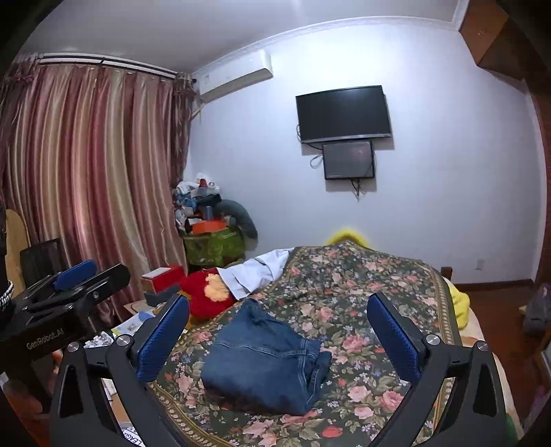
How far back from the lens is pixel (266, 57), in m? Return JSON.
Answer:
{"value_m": 1.51}
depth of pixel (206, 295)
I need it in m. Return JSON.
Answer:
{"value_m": 0.78}
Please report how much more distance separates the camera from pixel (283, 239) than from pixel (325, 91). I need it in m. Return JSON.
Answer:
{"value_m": 0.56}
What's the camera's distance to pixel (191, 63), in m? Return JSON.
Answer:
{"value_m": 1.67}
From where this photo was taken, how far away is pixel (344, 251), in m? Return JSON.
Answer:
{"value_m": 0.98}
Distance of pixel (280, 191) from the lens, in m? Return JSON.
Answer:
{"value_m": 1.89}
